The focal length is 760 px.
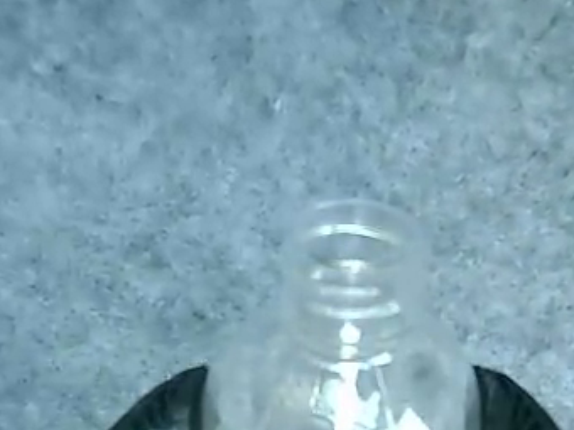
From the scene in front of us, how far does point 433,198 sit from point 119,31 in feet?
0.24

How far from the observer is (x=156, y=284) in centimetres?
17.9

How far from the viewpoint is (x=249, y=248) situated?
0.17 meters

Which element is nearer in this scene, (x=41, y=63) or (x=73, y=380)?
(x=41, y=63)

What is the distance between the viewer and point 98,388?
0.19 meters

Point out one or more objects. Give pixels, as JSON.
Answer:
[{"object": "held bottle", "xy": [345, 334]}]

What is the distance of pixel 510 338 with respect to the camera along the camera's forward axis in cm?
17.6

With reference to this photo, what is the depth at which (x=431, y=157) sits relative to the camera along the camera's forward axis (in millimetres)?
164

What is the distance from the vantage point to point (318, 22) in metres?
0.16

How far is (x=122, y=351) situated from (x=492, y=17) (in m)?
0.11

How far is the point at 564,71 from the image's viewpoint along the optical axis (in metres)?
0.15

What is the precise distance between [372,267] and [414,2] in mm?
56

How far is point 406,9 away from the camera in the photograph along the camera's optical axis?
15.5cm

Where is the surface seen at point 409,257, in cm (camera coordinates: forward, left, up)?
(17.0, -2.8, -1.0)

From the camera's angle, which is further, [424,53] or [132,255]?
[132,255]

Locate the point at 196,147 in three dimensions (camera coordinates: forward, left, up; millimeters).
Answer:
(168, 19, 14)

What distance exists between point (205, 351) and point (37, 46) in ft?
0.25
